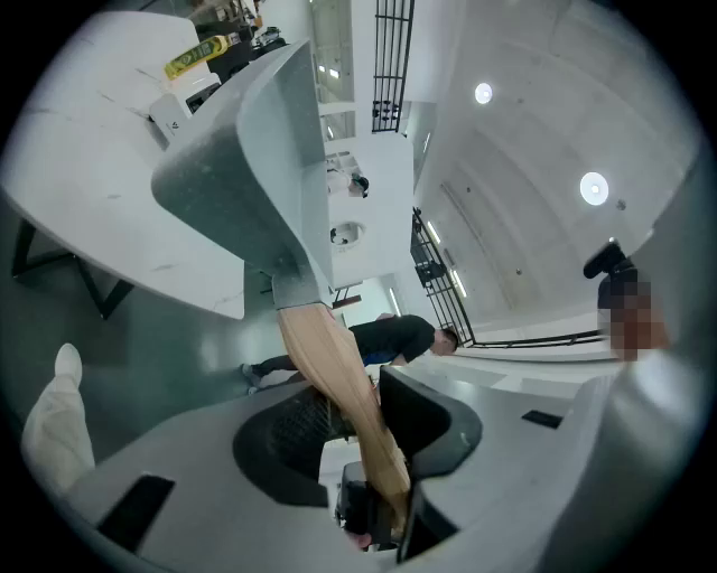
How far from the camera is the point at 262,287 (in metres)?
2.12

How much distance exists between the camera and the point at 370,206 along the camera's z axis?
2792mm

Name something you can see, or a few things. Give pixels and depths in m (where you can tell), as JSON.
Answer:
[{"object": "handle", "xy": [335, 381], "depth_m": 0.086}, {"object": "pan", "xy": [241, 167]}]

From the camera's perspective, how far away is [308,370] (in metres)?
0.09

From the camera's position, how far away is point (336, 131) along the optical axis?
359.6cm

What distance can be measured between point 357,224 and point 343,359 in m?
2.89

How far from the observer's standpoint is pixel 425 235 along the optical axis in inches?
183.72

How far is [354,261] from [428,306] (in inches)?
89.07

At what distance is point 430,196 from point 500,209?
2.68m

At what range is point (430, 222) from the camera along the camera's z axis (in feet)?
18.59

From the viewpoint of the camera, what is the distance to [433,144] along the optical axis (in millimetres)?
3912

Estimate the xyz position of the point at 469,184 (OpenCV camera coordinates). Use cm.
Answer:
(321.6, -293.0, 388.4)

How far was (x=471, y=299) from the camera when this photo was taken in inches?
182.46

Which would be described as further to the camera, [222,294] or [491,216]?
[491,216]

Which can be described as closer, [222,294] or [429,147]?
[222,294]

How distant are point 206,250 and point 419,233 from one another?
5024 millimetres

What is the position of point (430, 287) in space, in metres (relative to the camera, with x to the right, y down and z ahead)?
(1.872, 0.023, 4.122)
